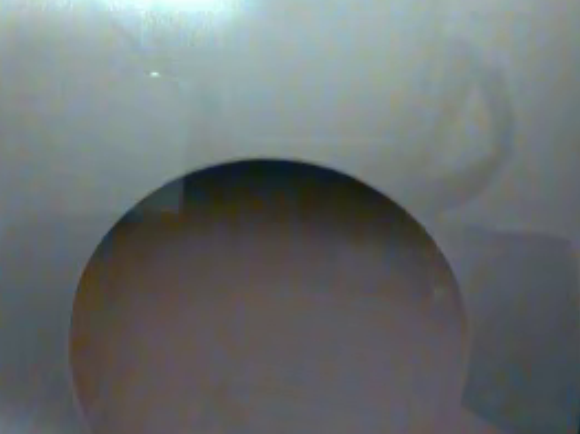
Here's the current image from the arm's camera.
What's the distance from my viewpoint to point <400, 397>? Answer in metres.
0.089 m
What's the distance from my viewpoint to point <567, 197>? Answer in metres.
0.086 m
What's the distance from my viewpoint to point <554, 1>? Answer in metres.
0.080 m
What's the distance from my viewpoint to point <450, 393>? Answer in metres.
0.089 m
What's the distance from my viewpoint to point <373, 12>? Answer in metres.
0.079 m
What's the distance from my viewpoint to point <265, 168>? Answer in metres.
0.082 m
